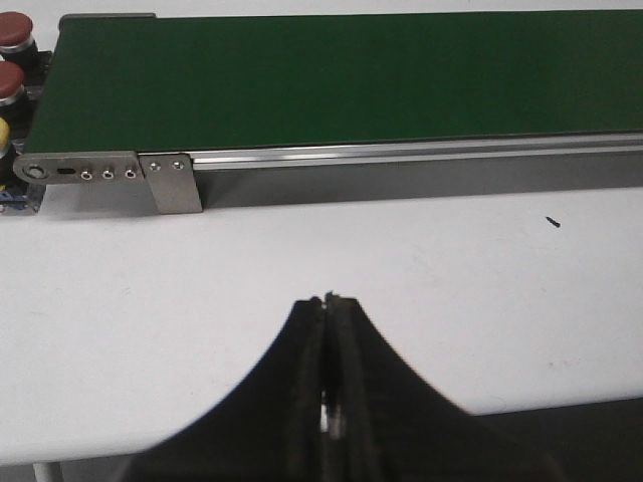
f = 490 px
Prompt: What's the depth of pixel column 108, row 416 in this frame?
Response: around 0.306 m

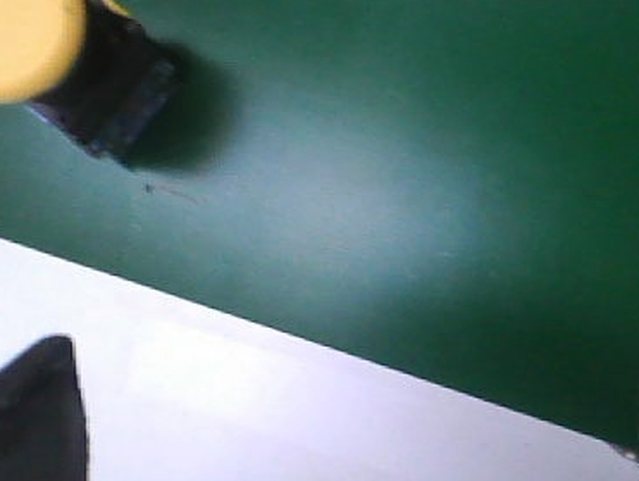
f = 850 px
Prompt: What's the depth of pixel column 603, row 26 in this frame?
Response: around 0.251 m

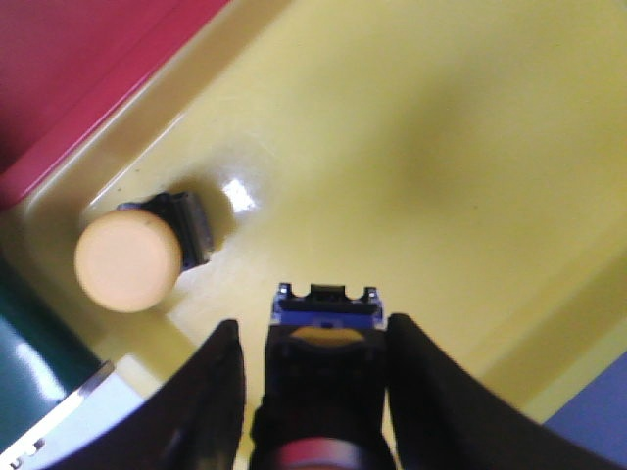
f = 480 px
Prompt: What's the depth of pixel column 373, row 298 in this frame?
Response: around 0.122 m

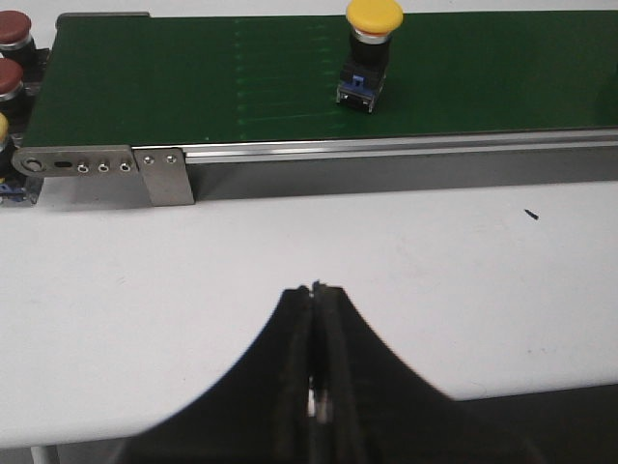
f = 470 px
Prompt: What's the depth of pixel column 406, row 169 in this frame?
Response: around 0.425 m

